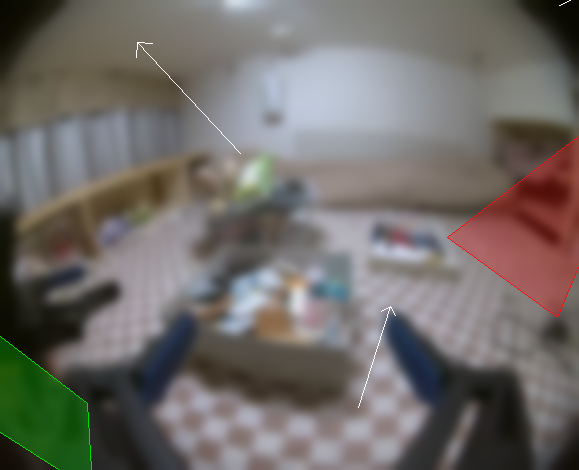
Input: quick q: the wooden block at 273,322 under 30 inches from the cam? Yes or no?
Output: Yes.
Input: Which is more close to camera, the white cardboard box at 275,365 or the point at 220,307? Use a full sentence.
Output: Comparing how far the white cardboard box at 275,365 and the point at 220,307 are from the camera, the nearer is the white cardboard box at 275,365.
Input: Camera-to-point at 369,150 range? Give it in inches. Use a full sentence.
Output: The distance between the lens and the point at 369,150 is 47.7 inches.
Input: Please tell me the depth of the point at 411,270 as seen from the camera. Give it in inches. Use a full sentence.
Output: The z-distance from the camera to the point at 411,270 is 21.5 inches.
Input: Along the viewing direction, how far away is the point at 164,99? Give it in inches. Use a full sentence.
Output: The point at 164,99 lies at roughly 43.0 inches from the camera.
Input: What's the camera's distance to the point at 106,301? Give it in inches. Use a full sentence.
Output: The point at 106,301 appears at a camera distance of 5.4 inches.
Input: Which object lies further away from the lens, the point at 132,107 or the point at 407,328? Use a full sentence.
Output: As for the point at 132,107 and the point at 407,328, the farther away is the point at 132,107.
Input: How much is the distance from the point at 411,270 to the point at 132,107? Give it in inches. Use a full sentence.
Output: As the crow flies, the point at 411,270 to the point at 132,107 is 62.5 inches.
